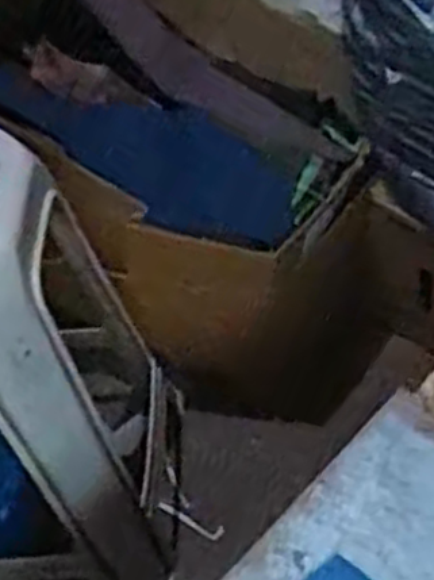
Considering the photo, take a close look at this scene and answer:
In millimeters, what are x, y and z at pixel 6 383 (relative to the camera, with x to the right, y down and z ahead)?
(-211, 94, 985)

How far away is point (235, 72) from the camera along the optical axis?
65.39 inches

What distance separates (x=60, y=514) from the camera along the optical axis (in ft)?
3.707

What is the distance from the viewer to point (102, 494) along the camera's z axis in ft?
3.828

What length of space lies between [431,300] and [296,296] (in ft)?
0.756

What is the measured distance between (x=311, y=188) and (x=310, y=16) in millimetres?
251

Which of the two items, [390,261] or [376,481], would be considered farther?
[390,261]

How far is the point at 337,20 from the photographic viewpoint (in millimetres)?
1361

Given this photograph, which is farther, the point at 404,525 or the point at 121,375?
the point at 121,375

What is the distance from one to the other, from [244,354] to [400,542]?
1.253 meters

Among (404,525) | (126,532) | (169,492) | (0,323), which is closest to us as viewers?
(404,525)

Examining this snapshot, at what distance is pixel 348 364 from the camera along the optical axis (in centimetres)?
156.0

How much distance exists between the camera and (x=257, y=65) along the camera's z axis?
1.617m

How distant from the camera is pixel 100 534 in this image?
1.168 metres

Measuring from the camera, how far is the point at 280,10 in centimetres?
149.2

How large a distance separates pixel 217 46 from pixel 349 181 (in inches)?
16.51

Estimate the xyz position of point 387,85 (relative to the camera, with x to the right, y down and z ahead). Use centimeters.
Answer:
(22.0, -26.3, 123.0)

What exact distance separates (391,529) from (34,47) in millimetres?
1403

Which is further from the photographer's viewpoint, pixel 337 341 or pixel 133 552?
pixel 337 341

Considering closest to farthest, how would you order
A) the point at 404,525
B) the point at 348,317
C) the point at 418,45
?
1. the point at 404,525
2. the point at 418,45
3. the point at 348,317

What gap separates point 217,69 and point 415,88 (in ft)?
1.891

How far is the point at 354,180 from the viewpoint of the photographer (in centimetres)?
136.6

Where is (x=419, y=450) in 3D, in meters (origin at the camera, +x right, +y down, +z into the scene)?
(0.088, 0.070, 0.410)
